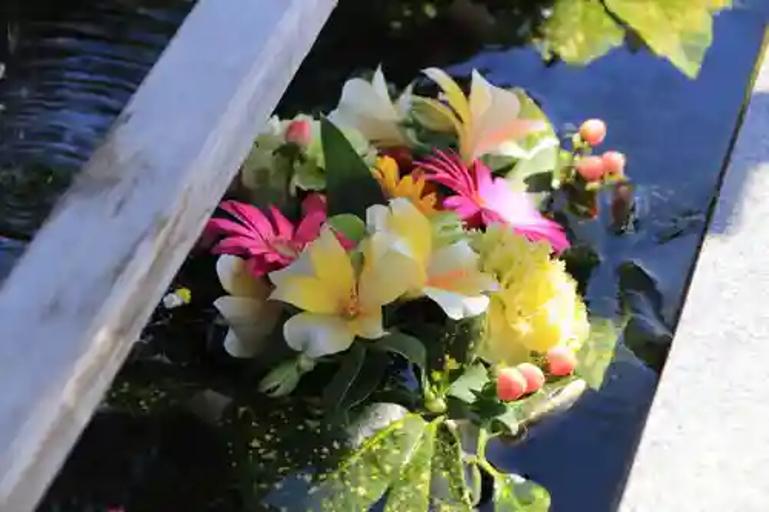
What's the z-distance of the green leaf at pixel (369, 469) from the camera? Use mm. 1185
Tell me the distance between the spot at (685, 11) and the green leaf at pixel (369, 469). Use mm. 591
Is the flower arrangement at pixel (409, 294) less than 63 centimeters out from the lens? No.
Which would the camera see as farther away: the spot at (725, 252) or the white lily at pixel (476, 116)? spot at (725, 252)
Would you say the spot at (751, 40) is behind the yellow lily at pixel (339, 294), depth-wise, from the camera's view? Yes.
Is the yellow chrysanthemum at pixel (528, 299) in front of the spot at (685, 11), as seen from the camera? Yes.
